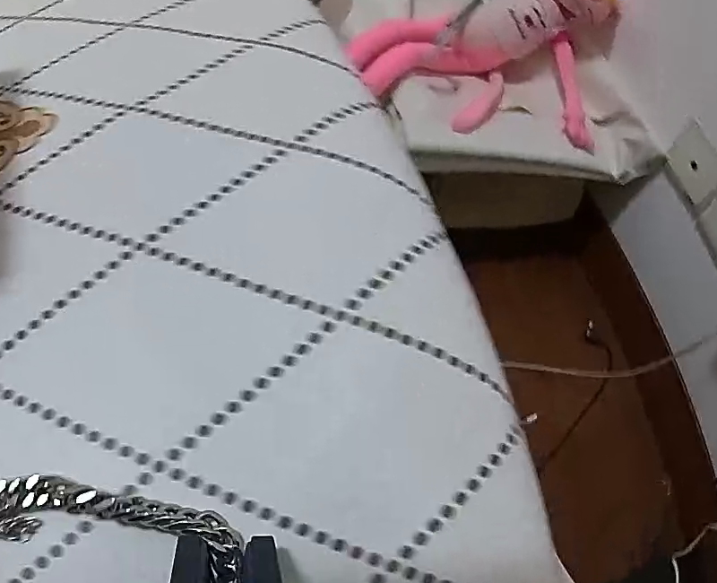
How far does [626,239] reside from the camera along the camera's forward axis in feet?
2.258

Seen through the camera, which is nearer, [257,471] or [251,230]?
[257,471]

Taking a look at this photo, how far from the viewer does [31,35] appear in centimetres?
21.2

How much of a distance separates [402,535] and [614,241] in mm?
689

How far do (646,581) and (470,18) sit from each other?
69.1 centimetres

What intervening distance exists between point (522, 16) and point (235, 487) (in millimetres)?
670

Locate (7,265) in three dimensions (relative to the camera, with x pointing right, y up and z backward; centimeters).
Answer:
(-10.5, 1.3, -14.5)

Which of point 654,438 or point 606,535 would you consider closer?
point 606,535

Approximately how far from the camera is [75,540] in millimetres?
109

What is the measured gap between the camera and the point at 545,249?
2.532ft

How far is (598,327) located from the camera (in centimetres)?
72.4

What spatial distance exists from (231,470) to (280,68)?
15.7cm

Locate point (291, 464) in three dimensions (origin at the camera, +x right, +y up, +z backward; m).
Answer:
(-0.016, -0.042, -0.129)

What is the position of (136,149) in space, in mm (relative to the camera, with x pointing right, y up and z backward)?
(-73, 52, -176)

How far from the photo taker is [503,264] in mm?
739

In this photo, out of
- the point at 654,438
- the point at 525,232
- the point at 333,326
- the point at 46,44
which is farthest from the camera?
the point at 525,232

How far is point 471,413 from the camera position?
14.4cm

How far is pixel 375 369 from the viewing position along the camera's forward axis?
5.74 inches

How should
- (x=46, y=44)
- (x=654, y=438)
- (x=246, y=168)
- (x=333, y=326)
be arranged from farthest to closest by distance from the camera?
1. (x=654, y=438)
2. (x=46, y=44)
3. (x=246, y=168)
4. (x=333, y=326)

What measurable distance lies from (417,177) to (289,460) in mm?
111

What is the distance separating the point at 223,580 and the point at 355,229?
10.7cm

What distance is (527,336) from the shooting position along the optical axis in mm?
688

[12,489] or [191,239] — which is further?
[191,239]
